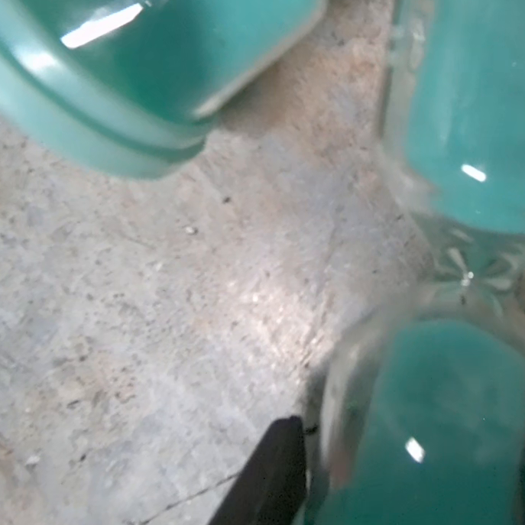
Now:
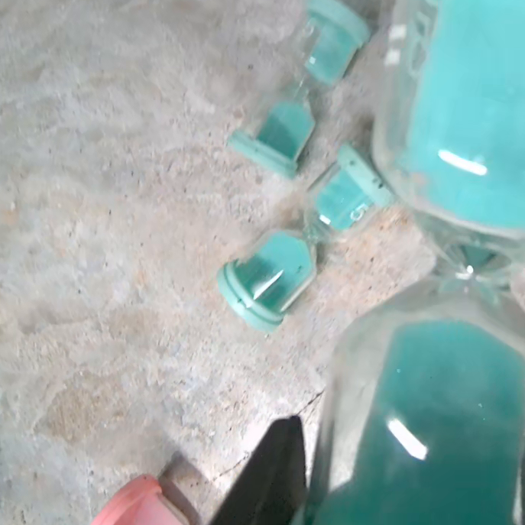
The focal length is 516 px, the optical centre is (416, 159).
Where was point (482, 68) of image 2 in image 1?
moved
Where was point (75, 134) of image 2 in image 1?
out of view
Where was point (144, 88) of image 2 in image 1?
out of view
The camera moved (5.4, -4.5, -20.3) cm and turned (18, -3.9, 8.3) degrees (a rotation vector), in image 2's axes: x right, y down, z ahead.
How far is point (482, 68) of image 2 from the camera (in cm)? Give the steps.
Same point in image 1: it moved, so can't triangulate
Estimated depth ≈ 7.3 cm
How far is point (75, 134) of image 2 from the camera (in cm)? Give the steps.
Same point in image 1: out of view, so can't triangulate
Estimated depth ≈ 35.3 cm
